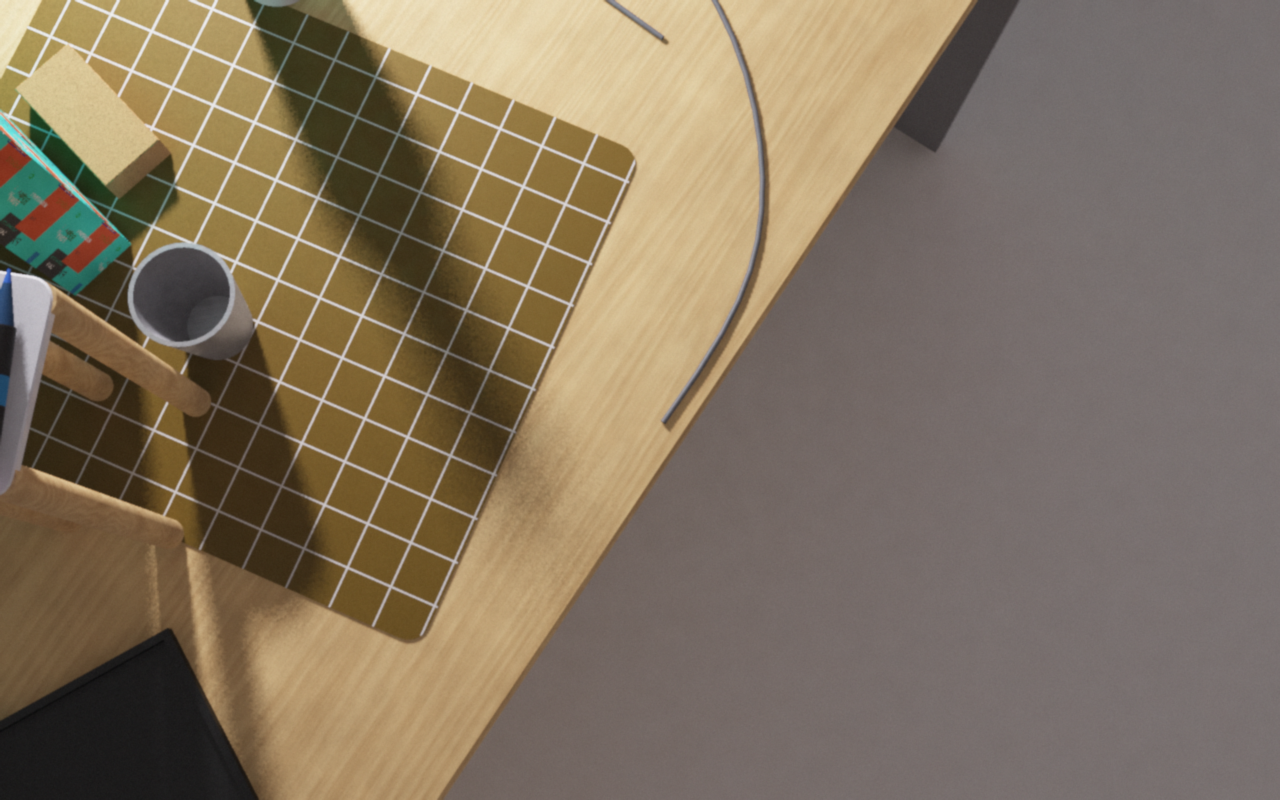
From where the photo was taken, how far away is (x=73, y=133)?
43.91 inches

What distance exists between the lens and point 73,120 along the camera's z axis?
3.664 ft

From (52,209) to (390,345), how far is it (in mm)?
233

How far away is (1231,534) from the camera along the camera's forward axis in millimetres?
1948

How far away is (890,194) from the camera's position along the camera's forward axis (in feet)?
6.63

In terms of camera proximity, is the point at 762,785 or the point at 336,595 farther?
the point at 762,785

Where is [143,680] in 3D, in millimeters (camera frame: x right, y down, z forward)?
(-324, 183, 1081)

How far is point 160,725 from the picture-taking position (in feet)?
3.53

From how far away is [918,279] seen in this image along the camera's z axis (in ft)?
6.57

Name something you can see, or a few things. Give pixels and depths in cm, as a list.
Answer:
- cup (190, 302): 111.3 cm

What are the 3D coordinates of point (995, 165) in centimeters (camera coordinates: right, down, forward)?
(43.6, -28.7, 202.6)

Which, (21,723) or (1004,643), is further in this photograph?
(1004,643)

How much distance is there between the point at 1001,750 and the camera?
1906 mm

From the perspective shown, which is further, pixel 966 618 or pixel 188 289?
pixel 966 618

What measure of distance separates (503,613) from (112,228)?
1.189ft

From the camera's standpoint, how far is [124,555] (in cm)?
109.8

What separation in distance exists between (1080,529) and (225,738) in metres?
1.18

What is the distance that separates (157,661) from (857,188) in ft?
3.89
